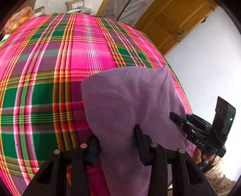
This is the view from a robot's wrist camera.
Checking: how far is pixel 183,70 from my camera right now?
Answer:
About 0.992 meters.
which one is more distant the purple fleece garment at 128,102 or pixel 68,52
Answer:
That would be pixel 68,52.
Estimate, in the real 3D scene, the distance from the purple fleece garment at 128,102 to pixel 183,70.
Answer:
Roughly 1.306 meters in a straight line.
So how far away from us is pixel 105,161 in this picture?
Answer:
Roughly 0.094 meters.
